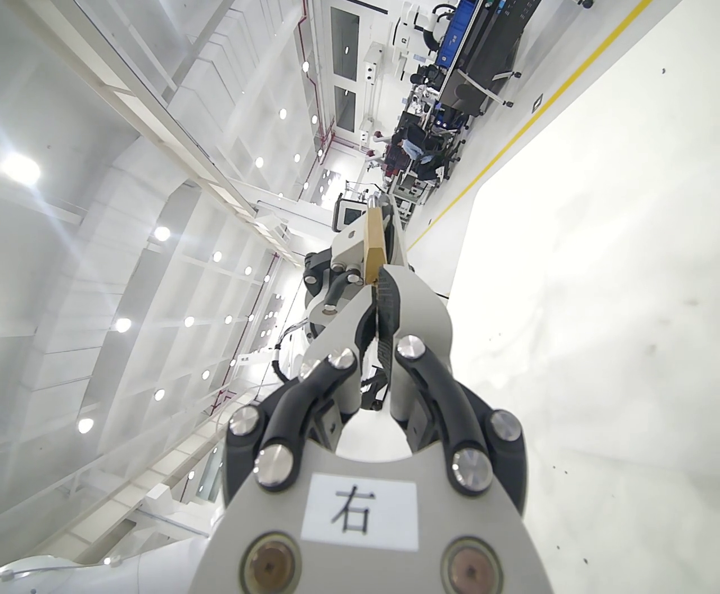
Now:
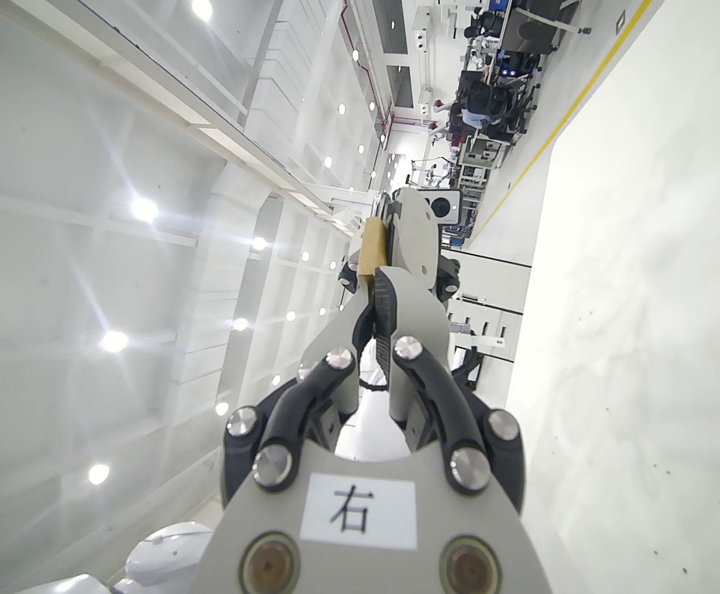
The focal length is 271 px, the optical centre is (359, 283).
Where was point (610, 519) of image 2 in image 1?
hidden
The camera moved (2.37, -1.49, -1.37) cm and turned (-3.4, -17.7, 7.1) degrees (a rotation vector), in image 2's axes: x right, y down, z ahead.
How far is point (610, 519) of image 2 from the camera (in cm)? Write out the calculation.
Same point in image 1: hidden, so can't triangulate
Depth by eye ≈ 20.9 cm
